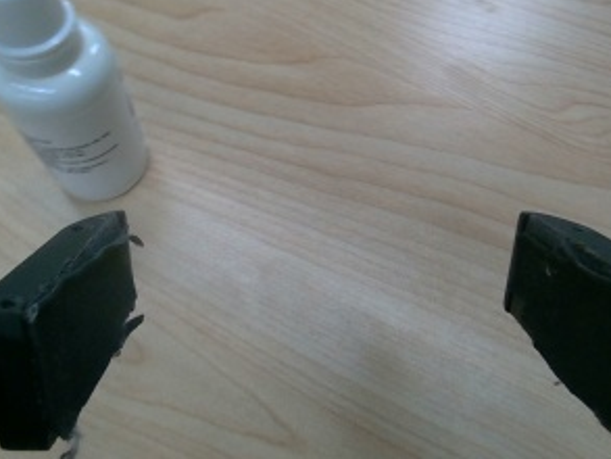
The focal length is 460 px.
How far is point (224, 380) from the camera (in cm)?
12.5
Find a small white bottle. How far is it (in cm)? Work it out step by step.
Pixel: (51, 74)
Edge pixels: (2, 104), (101, 34)
Apparent size = sqrt((101 - 2)**2 + (104 - 34)**2) = 121 px
Physical size ~ 2.8 cm
Distance from the camera = focal length * physical size / apparent size = 460 * 2.8 / 121 = 10.6 cm
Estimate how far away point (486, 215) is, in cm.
15.4
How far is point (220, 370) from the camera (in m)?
0.126
